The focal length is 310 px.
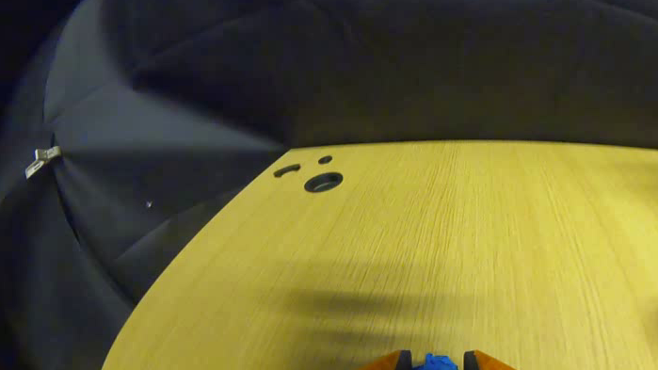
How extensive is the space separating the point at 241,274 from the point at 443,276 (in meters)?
0.182

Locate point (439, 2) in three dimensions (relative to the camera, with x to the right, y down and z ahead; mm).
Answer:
(98, -242, 270)

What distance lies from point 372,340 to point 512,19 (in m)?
0.380

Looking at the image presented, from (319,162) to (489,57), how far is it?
0.287m

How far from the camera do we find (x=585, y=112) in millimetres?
279

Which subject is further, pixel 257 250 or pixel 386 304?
pixel 257 250

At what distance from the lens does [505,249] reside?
0.667 ft

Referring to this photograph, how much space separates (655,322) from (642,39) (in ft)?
1.191

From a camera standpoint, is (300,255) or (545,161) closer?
(300,255)

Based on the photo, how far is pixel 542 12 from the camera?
0.737ft

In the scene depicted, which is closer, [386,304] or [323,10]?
[386,304]

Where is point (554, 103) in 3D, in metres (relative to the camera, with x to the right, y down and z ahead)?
(0.269, -0.132, 0.291)

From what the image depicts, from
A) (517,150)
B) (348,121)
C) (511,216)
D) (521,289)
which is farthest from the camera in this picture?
(348,121)

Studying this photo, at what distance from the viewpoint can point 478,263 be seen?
0.199 meters

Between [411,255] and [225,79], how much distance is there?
1.310ft

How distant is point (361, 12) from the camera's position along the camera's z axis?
311mm

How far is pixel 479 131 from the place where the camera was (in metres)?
0.372

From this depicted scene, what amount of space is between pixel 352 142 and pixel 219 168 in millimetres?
238

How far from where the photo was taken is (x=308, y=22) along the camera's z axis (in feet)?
1.110

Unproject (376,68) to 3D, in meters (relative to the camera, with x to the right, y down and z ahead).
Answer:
(0.048, -0.169, 0.357)

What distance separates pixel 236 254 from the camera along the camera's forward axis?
0.977 feet

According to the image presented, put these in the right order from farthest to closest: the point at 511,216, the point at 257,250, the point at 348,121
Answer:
the point at 348,121 → the point at 257,250 → the point at 511,216

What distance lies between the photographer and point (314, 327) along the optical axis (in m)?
0.191
